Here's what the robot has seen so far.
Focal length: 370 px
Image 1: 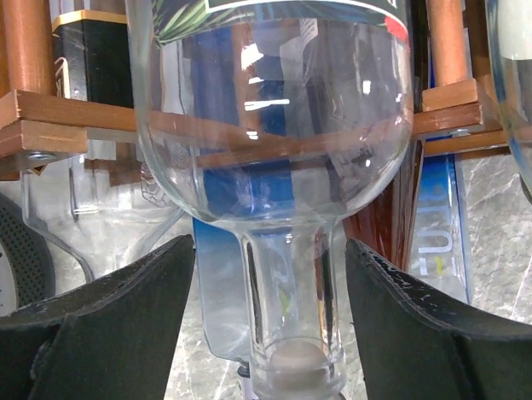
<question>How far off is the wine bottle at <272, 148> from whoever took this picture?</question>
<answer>9.8 centimetres</answer>
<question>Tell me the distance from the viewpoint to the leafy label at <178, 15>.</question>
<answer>9.7 centimetres</answer>
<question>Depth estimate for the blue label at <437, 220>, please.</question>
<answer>32.8 centimetres</answer>
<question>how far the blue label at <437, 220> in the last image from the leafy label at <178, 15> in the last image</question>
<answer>30.0 centimetres</answer>
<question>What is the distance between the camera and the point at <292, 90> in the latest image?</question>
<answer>9.5 centimetres</answer>
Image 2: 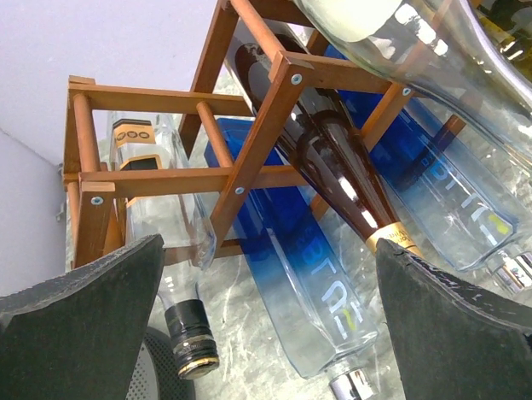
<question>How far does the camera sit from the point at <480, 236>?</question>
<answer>29.2 centimetres</answer>
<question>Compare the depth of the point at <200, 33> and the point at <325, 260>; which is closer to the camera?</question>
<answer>the point at <325, 260></answer>
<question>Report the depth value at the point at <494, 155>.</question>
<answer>39.1 centimetres</answer>
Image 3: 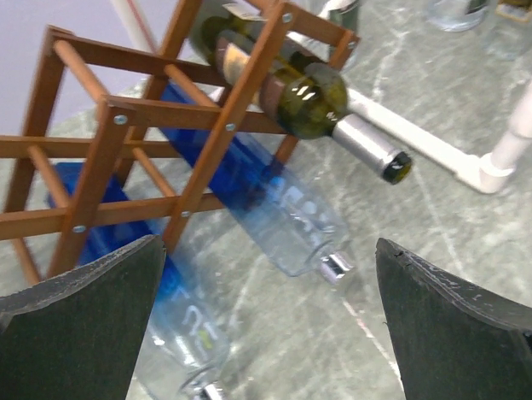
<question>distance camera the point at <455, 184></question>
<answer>44.4 centimetres</answer>
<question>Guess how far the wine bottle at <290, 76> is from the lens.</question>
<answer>33.0 centimetres</answer>
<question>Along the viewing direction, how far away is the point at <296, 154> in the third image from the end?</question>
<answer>9.9 centimetres</answer>
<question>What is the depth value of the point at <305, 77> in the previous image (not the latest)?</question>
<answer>23.9 centimetres</answer>
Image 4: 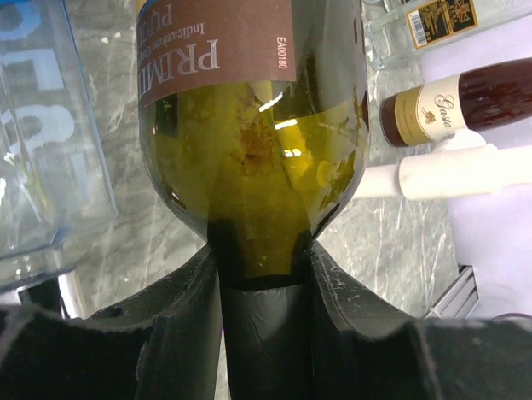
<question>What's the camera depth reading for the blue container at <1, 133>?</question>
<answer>20.5 centimetres</answer>
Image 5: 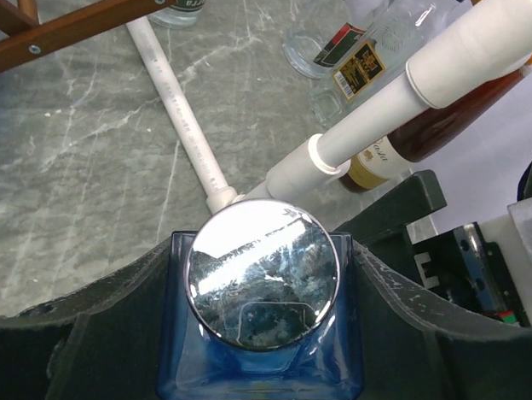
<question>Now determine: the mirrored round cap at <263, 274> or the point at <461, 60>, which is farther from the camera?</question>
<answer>the point at <461, 60></answer>
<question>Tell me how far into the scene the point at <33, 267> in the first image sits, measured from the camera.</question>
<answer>30.4 centimetres</answer>
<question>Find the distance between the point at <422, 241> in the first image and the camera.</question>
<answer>33.5 centimetres</answer>
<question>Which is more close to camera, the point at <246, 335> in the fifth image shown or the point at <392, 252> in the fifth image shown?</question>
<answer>the point at <246, 335> in the fifth image shown</answer>
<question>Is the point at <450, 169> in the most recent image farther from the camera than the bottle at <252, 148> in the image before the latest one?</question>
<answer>yes</answer>
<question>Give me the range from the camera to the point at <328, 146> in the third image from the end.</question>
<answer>50.4 centimetres</answer>
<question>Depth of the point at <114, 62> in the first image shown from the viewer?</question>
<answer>17.5 centimetres</answer>
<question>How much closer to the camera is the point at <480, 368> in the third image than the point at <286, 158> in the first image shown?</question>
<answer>2.9 centimetres</answer>
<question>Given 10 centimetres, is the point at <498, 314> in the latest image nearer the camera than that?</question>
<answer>no</answer>
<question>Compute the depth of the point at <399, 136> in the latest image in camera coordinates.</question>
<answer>43.6 centimetres</answer>
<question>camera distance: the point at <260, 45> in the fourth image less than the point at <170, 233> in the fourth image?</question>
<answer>yes</answer>
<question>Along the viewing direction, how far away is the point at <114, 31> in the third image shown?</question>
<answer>56.6 centimetres</answer>
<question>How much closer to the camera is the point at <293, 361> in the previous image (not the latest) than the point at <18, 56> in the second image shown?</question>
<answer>41.3 centimetres</answer>
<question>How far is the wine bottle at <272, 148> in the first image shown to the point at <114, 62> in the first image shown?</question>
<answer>11.7 centimetres</answer>
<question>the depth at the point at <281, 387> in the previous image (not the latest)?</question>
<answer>10.7 centimetres</answer>
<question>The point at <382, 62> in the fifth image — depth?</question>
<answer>45.0 centimetres</answer>
